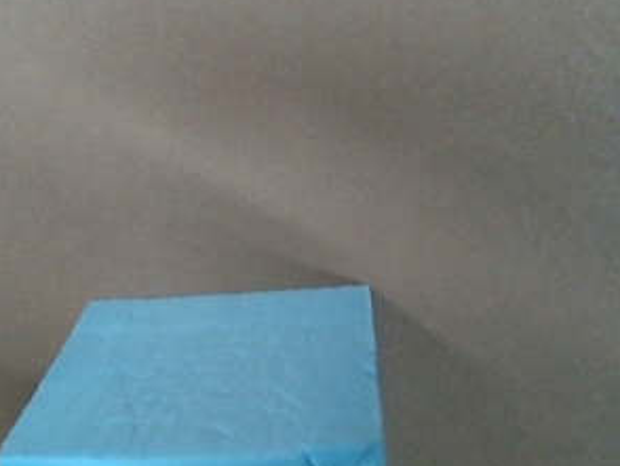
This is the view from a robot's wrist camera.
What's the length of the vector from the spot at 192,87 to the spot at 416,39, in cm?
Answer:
4.3 centimeters
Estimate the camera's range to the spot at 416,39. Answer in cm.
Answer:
15.4 centimeters
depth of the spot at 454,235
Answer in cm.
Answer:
16.7 centimeters
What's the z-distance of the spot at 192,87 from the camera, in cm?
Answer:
15.8 centimeters
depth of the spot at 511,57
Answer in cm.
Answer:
15.6 centimeters
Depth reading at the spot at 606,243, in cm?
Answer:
16.7 centimeters
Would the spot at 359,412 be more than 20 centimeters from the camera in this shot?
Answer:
No
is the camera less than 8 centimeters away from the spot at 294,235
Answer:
No
